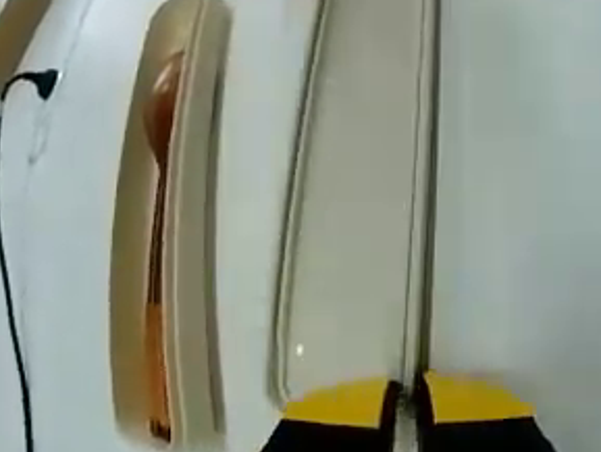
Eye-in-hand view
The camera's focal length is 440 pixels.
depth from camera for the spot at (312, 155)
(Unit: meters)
0.163 meters
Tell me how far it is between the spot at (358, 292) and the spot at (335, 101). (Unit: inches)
2.9 inches
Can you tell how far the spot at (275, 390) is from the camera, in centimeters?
15.4 centimeters
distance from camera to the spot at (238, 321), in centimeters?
17.1 centimeters
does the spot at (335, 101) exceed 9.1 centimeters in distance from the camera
yep
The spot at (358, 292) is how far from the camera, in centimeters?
14.0 centimeters
